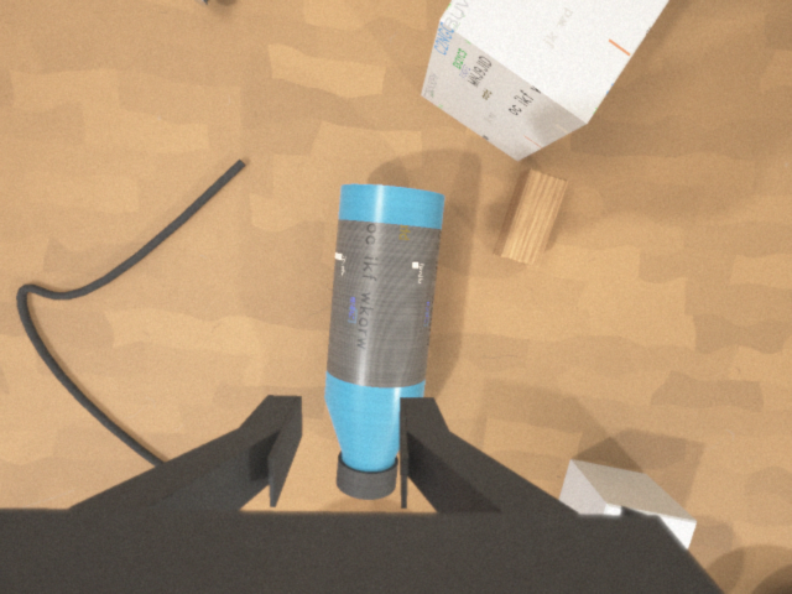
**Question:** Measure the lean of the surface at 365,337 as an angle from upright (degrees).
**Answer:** Approx. 75 degrees

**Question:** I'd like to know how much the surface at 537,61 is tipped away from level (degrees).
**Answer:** Approx. 0 degrees

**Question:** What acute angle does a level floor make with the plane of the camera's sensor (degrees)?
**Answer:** Approx. 8 degrees

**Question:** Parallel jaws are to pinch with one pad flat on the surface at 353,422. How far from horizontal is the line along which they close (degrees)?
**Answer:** Approx. 60 degrees

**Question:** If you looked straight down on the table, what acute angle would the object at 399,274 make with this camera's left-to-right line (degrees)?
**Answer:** Approx. 85 degrees

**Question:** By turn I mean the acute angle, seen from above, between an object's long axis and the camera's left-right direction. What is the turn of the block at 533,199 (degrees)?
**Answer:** Approx. 73 degrees

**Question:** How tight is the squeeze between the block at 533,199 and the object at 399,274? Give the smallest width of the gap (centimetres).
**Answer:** Approx. 3.0 cm

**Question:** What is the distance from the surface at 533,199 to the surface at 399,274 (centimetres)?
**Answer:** Approx. 7.6 cm

